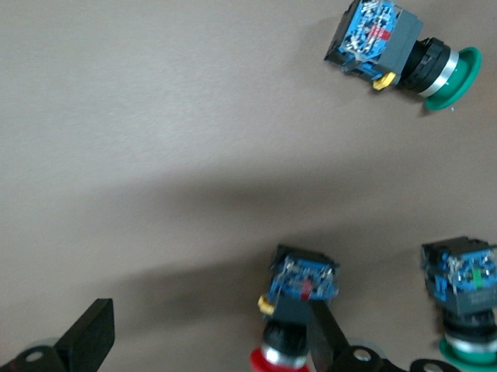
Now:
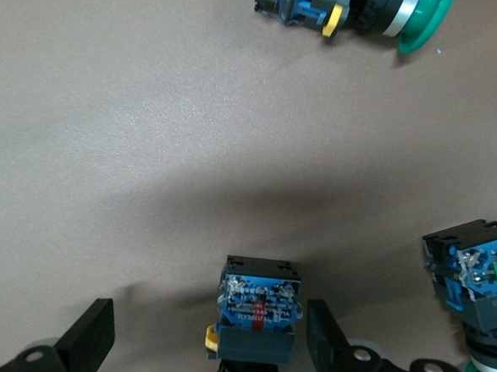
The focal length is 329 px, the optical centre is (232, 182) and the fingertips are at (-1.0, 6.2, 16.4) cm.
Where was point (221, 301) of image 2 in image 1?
[279, 278]
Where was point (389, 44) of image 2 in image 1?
[418, 99]
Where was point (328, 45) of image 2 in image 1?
[373, 93]
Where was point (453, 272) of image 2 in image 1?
[443, 272]
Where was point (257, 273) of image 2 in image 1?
[308, 259]
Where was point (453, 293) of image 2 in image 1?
[440, 288]
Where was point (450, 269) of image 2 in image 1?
[440, 270]
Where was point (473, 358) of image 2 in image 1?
[446, 334]
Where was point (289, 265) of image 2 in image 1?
[325, 255]
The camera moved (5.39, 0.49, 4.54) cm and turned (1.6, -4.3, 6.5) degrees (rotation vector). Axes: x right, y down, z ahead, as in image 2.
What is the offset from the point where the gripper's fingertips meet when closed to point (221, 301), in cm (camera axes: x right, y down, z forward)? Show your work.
Match in image 1: (279, 278)
Lens distortion: small
Corrected for the turn = (279, 278) rotated by (-1.6, 4.3, -6.5) degrees = (316, 282)
Shift in x = 316 - 221 = 95 px
Pixels from centre = 316 - 232 = 84 px
Depth = (focal length * move right - pixels from centre * move ahead) / shift = (329 * 5.39 - 84 * 4.54) / 95 = (1773.31 - 381.36) / 95 = 1391.95 / 95 = 14.7 cm
Right of the camera = (x - centre x) * depth / focal length = (221 - 232) * 14.7 / 329 = -0.5 cm
Down from the camera = (y - centre y) * depth / focal length = (301 - 182) * 14.7 / 329 = 5.3 cm
Offset = (right, down, depth) - fingertips = (-0.5, 5.3, 14.7) - (-1.0, 6.2, 16.4) = (0.5, -0.9, -1.7) cm
Would the fingertips close on that exact spot? maybe
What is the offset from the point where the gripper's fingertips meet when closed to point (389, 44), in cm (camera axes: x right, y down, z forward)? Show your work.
Match in image 1: (418, 99)
Lens distortion: small
Corrected for the turn = (418, 99) rotated by (-1.6, 4.3, -6.5) degrees = (440, 82)
Shift in x = 440 - 389 = 51 px
Pixels from centre = 440 - 232 = 208 px
Depth = (focal length * move right - pixels from centre * move ahead) / shift = (329 * 5.39 - 208 * 4.54) / 51 = (1773.31 - 944.32) / 51 = 828.99 / 51 = 16.3 cm
Right of the camera = (x - centre x) * depth / focal length = (389 - 232) * 16.3 / 329 = 7.8 cm
Down from the camera = (y - centre y) * depth / focal length = (44 - 182) * 16.3 / 329 = -6.8 cm
Offset = (right, down, depth) - fingertips = (7.8, -6.8, 16.3) - (-1.0, 6.2, 16.4) = (8.8, -13.0, -0.1) cm
Would the fingertips close on that exact spot? no
